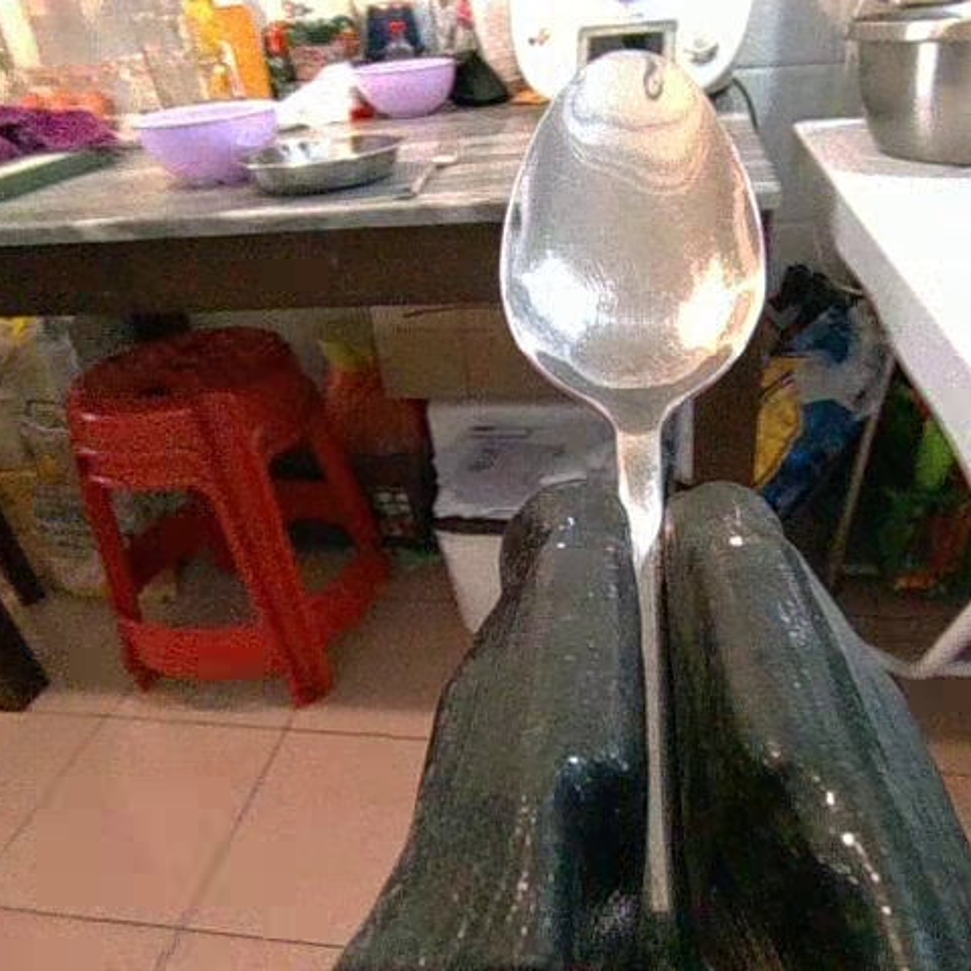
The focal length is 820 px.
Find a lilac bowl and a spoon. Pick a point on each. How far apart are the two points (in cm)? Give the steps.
Lilac bowl: pixel (201, 142), depth ≈ 80.0 cm
Spoon: pixel (632, 247), depth ≈ 12.1 cm
Offset across the image ≈ 46.0 cm
Depth offset = 80.0 − 12.1 = 67.9 cm
Straight-line distance = √(offset across the image² + depth offset²) = √(46.0² + 67.9²) = 82.0 cm
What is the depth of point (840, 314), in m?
1.044
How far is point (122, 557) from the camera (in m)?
1.155
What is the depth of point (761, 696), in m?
0.061
